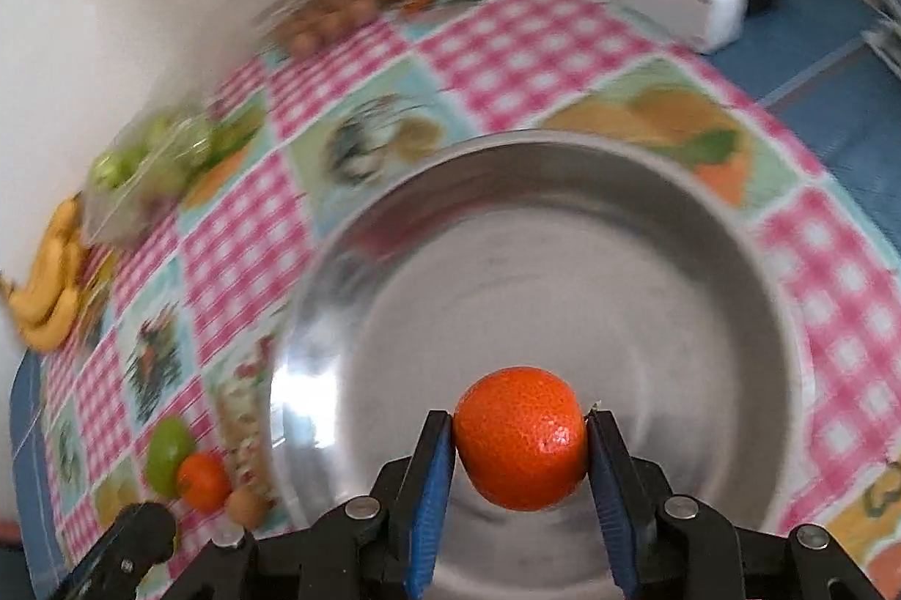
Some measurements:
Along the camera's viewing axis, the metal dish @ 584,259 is 20.4 cm out.
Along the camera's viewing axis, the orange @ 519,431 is 10.7 cm out.
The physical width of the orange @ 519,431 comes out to 3.3 cm.
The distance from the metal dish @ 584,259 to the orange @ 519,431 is 11.5 cm.
